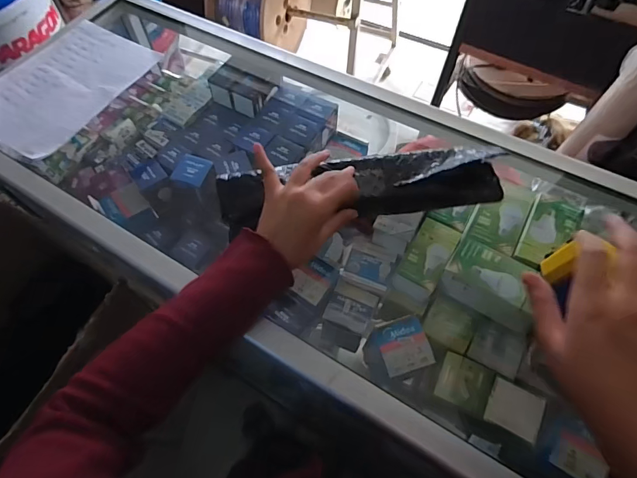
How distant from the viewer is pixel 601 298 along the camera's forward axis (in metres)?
0.261

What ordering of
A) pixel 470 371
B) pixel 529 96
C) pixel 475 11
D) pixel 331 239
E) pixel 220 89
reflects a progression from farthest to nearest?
pixel 529 96 → pixel 475 11 → pixel 331 239 → pixel 220 89 → pixel 470 371

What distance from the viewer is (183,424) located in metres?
1.384

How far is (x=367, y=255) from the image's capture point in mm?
562

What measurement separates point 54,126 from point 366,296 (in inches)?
19.47

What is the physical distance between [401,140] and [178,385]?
80.2 cm

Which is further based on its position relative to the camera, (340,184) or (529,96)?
(529,96)

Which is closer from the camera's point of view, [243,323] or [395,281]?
[243,323]

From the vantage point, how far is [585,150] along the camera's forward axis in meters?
1.181

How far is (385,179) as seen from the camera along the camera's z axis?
0.419 metres

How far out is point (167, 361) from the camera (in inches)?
13.19

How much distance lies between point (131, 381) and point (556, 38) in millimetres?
1653

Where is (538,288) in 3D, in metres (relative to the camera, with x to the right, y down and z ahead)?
(0.164, 0.037, 0.300)

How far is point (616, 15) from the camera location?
119.1 cm

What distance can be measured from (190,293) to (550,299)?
0.982 feet

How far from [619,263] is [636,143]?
1.148m

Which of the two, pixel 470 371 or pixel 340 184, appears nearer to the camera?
pixel 340 184

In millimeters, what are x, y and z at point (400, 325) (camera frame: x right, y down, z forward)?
(107, 113, 512)

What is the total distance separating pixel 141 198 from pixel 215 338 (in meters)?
0.339

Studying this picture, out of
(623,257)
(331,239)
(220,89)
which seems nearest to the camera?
(623,257)

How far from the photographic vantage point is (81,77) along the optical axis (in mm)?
569

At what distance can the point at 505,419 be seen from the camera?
18.71 inches

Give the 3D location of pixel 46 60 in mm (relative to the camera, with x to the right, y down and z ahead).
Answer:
(-434, -284, 583)
